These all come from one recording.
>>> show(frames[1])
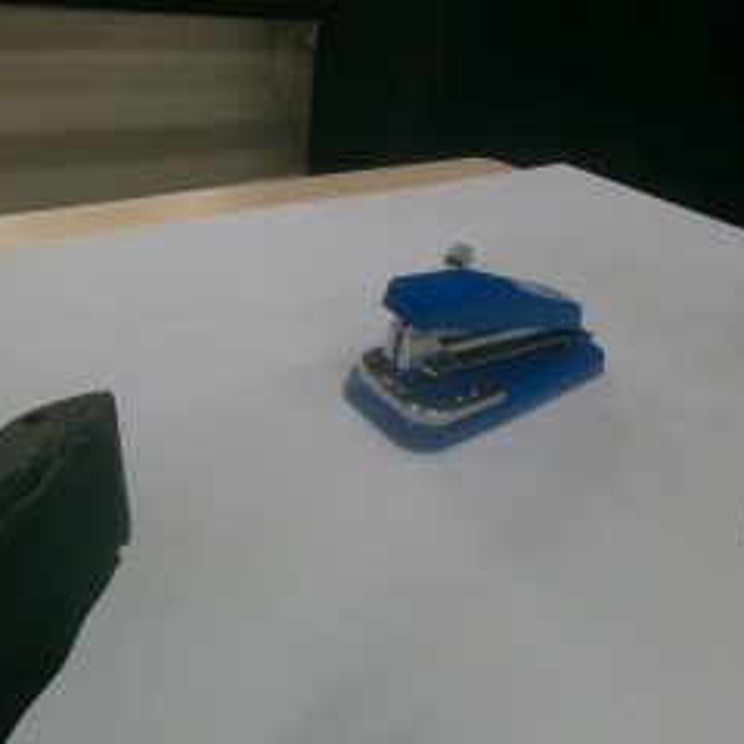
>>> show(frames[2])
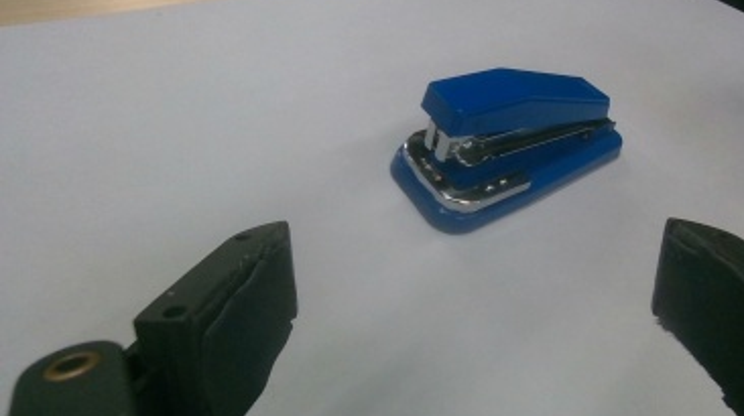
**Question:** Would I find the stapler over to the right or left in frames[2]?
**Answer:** Right

